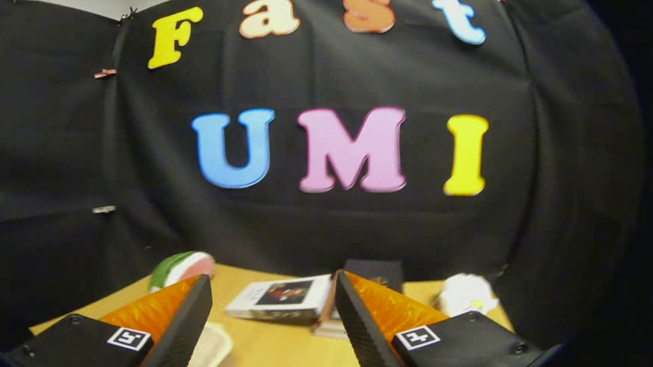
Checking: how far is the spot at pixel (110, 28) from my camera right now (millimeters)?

805 mm

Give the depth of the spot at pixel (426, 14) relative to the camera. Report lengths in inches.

29.1 in

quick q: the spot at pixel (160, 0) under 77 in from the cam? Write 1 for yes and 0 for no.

1

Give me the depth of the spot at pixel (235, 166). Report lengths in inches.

36.0 in

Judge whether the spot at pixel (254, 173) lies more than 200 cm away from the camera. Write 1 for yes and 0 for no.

0

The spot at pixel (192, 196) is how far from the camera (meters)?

0.943 m

